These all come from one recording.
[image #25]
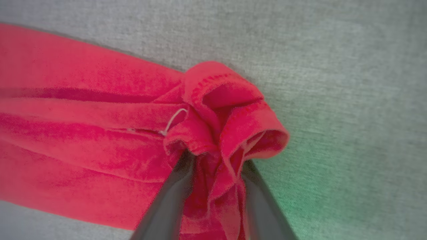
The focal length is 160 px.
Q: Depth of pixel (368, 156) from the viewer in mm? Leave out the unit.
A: 81
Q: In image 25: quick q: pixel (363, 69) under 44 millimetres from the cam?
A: no
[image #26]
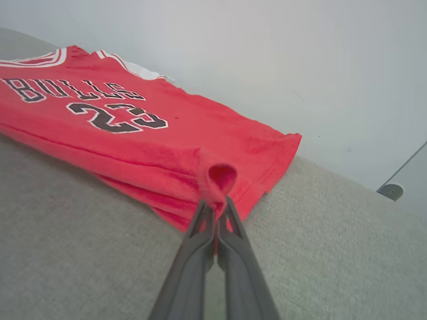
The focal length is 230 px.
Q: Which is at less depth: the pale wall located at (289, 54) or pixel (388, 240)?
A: pixel (388, 240)
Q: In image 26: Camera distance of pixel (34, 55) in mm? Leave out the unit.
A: 382
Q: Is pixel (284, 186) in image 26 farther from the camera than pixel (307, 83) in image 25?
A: yes
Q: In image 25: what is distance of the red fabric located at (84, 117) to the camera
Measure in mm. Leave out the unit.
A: 86
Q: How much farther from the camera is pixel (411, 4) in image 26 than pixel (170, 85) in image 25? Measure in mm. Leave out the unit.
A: 227
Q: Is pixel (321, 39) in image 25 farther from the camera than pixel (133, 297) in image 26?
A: no
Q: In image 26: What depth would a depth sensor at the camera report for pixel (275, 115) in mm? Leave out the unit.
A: 512
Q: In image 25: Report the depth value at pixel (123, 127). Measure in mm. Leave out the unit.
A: 86
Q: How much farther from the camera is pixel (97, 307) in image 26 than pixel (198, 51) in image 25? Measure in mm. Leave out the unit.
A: 63
